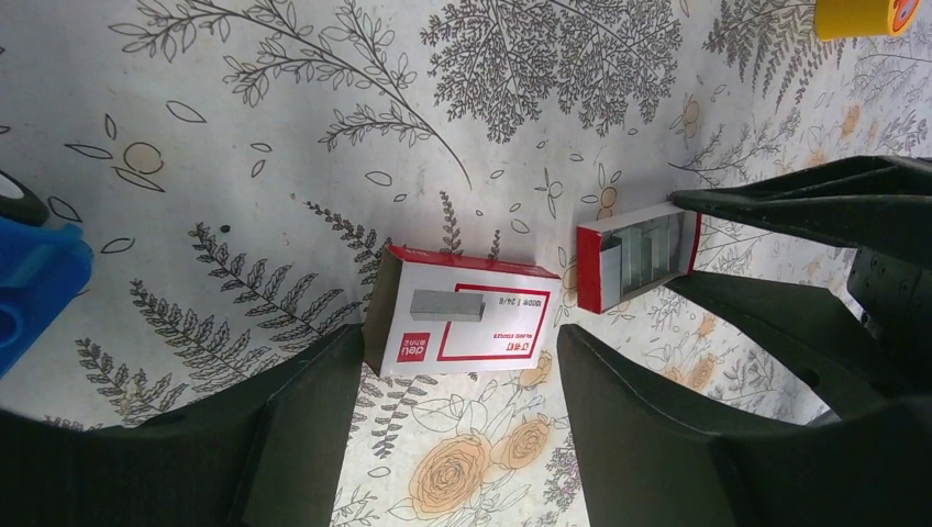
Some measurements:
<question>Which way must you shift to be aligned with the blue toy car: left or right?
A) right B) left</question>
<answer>B)</answer>
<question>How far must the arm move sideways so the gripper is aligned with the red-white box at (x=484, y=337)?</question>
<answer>Right 8 millimetres.</answer>
